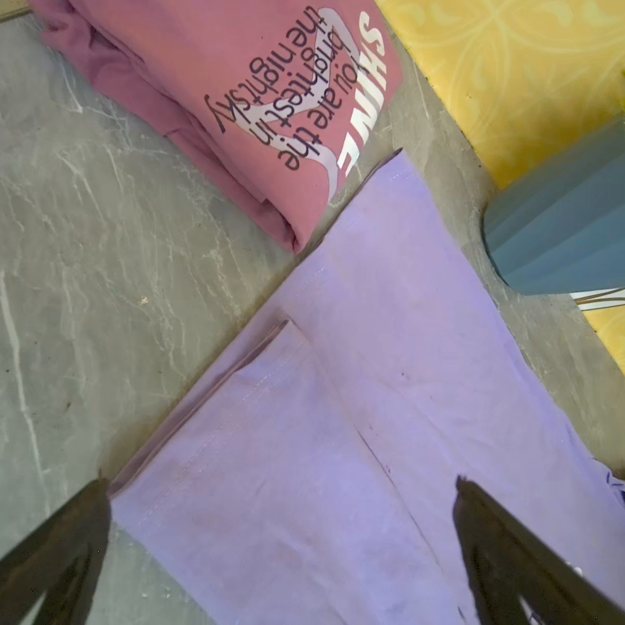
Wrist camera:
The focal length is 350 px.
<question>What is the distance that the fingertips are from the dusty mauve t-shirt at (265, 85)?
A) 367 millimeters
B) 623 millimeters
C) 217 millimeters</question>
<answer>C) 217 millimeters</answer>
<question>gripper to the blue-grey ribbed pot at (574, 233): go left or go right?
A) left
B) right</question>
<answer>B) right</answer>
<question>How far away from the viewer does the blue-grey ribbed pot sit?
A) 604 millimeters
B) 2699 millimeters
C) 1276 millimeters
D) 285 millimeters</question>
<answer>D) 285 millimeters</answer>
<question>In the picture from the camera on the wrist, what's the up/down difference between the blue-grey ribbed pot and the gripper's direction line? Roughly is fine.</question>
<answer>7 millimeters up</answer>
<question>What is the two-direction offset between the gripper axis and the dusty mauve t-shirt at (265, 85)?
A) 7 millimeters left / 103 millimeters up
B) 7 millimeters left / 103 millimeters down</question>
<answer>A) 7 millimeters left / 103 millimeters up</answer>
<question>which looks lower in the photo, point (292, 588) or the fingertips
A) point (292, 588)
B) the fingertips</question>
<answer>A) point (292, 588)</answer>
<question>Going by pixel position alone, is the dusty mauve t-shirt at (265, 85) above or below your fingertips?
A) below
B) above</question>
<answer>B) above</answer>
